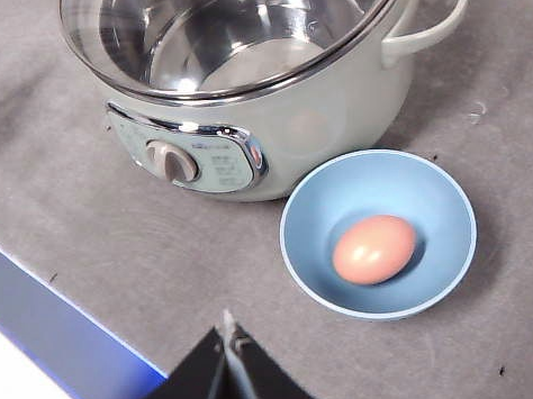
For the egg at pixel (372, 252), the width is 5.8 centimeters.
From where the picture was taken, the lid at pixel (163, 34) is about 42.8 centimeters away.
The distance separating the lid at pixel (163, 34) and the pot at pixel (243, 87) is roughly 17.4 centimeters.
